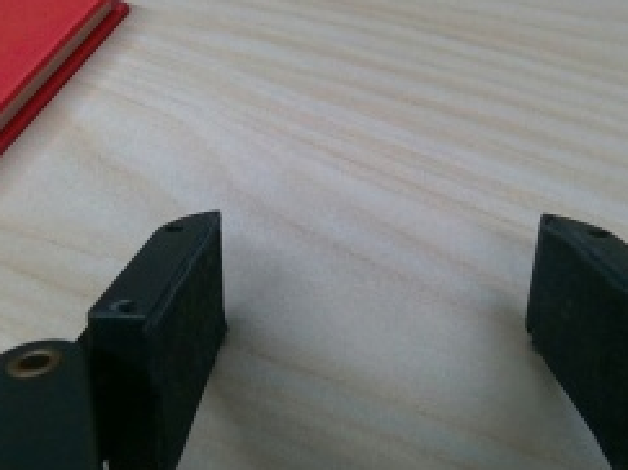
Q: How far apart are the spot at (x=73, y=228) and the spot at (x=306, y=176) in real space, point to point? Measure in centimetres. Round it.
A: 5 centimetres
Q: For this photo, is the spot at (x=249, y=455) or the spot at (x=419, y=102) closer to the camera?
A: the spot at (x=249, y=455)
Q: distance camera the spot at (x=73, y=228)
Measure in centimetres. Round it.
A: 12 centimetres
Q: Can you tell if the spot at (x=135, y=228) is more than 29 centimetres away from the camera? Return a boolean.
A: false
